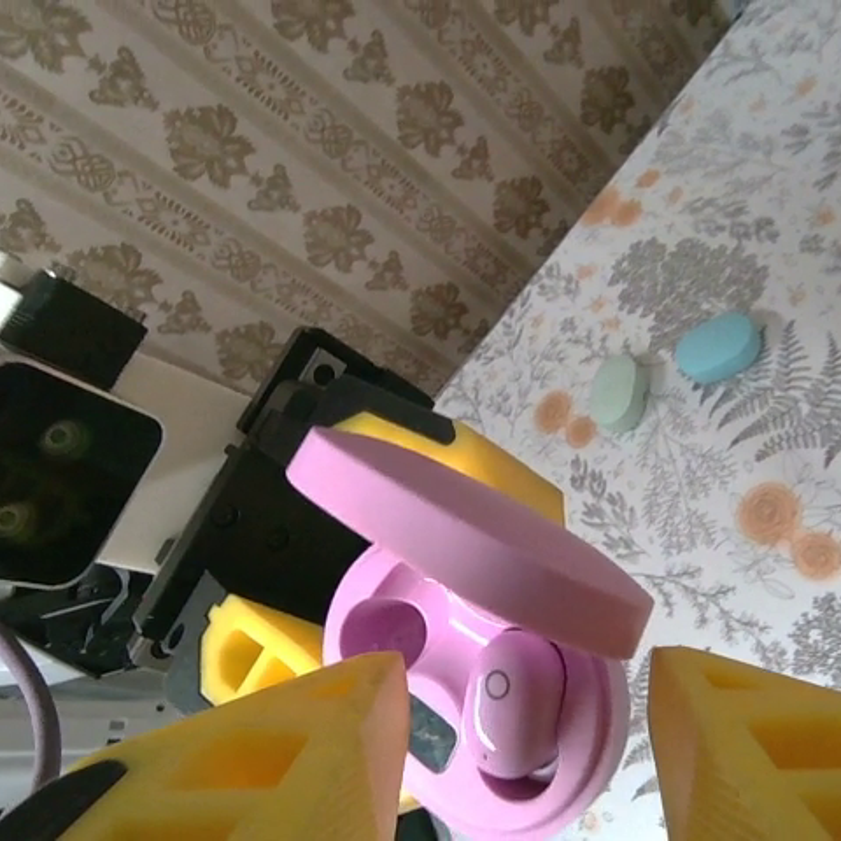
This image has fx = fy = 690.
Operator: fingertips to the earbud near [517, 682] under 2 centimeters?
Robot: Yes
